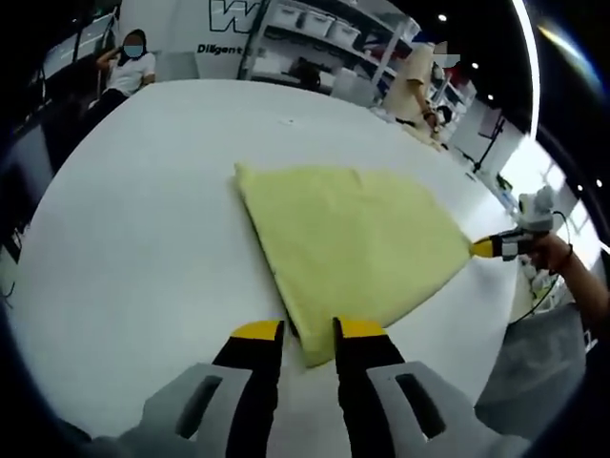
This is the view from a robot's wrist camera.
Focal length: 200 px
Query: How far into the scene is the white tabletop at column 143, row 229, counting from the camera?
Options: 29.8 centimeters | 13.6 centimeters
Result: 13.6 centimeters
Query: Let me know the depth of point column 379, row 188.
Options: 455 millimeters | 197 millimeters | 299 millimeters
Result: 299 millimeters
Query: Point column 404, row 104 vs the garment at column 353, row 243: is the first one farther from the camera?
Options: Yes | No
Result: Yes
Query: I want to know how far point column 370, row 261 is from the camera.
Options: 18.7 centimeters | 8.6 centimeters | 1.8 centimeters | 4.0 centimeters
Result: 18.7 centimeters
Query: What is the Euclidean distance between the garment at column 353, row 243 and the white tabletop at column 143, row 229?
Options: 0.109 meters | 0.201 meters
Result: 0.201 meters
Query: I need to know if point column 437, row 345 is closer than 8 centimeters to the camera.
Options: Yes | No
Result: No
